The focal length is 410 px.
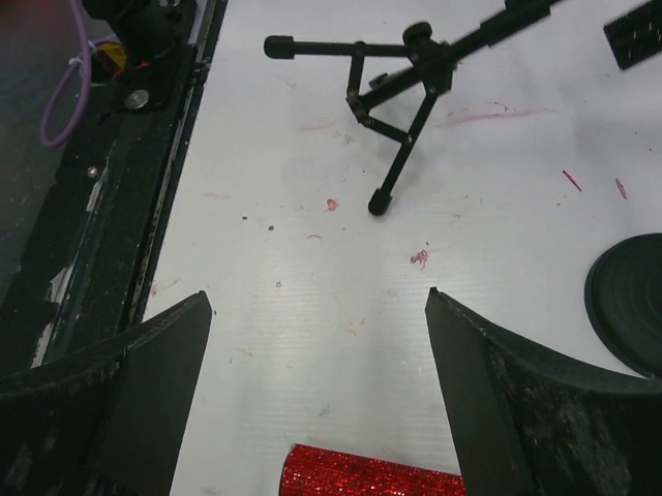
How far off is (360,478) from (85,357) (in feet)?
0.640

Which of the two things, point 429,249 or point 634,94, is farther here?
point 634,94

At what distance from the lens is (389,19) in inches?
18.32

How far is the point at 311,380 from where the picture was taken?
29.9 cm

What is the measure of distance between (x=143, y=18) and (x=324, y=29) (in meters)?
0.203

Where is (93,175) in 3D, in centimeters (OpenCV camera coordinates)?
(-25.4, -7.9, 42.5)

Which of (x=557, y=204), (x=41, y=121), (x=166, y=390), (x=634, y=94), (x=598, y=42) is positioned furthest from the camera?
(x=41, y=121)

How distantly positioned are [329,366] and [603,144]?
300 millimetres

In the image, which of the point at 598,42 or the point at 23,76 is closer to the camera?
the point at 598,42

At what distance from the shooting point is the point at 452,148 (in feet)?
1.216

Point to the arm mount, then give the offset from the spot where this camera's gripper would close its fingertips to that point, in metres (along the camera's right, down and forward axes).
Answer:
(134, 93), offset (-0.226, -0.202, 0.320)

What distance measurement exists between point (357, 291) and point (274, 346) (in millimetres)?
77

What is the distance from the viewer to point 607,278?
0.284m

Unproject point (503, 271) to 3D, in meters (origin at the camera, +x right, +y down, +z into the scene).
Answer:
(0.131, 0.016, 0.312)

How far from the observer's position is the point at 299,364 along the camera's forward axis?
0.305 metres

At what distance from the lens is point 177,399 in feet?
0.388

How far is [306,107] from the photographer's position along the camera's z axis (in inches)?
16.65

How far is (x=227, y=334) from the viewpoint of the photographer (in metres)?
0.325
